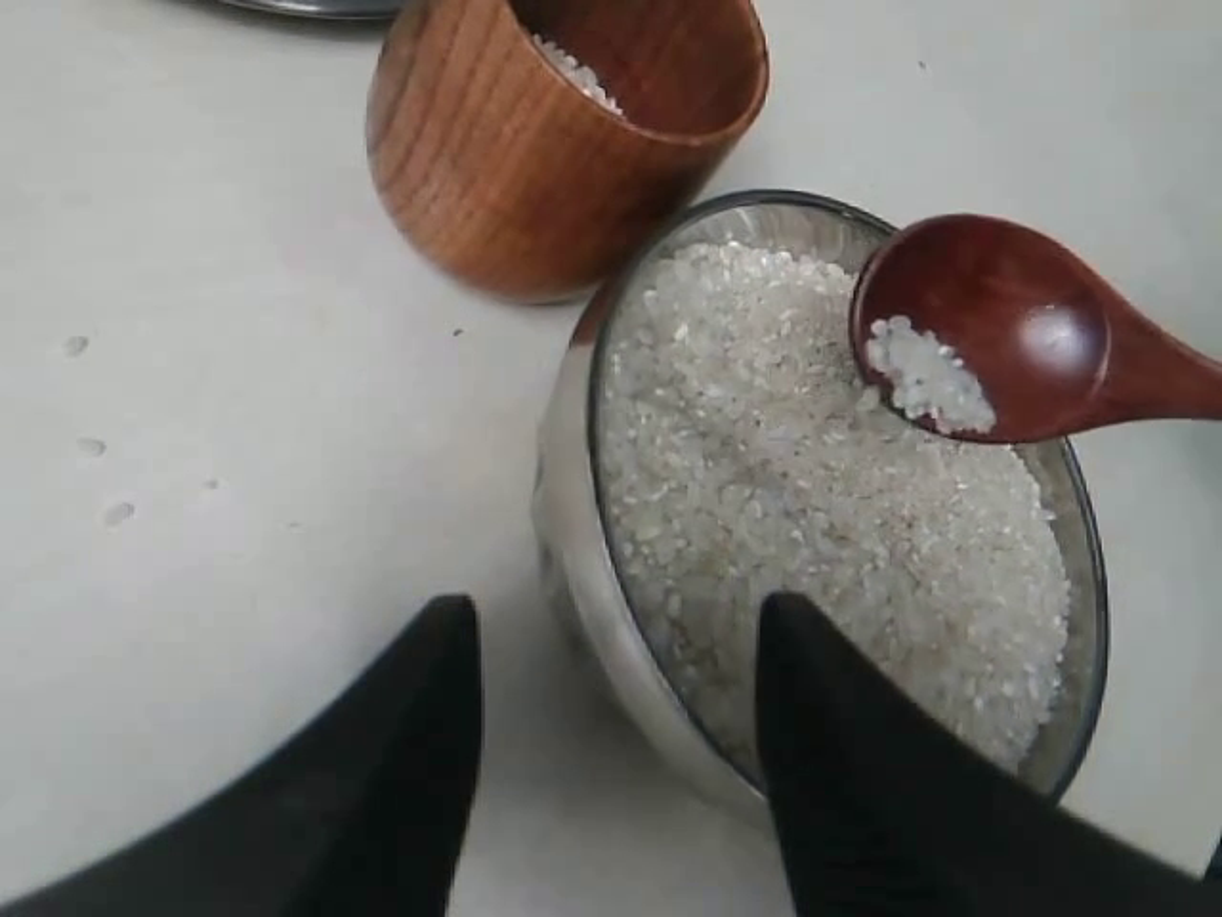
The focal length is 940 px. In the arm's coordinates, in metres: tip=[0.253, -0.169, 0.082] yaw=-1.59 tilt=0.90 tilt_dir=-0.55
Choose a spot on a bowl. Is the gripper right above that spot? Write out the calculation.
Bowl: at (524, 186)
Going straight down, the gripper lands at: (378, 713)
Error right in the image ≈ 0.002 m
Error up in the image ≈ 0.096 m
Image right, in the arm's axes = (cos(yaw), sin(yaw)) = (cos(-1.59), sin(-1.59)) = (-0.019, -1.000)
Image up, in the arm's axes = (-sin(yaw), cos(yaw)) = (1.000, -0.019)
Move = error right * image right + error up * image up = 0.002 * (-0.019, -1.000) + 0.096 * (1.000, -0.019) = (0.096, -0.004) m
Target = tip + move = (0.253, -0.169) + (0.096, -0.004) = (0.349, -0.173) m
Distance to move = sqrt(0.096^2 + (-0.004)^2) = 0.096 m
Lined up (within 0.02 m)? 0.096 >= 0.02, so no
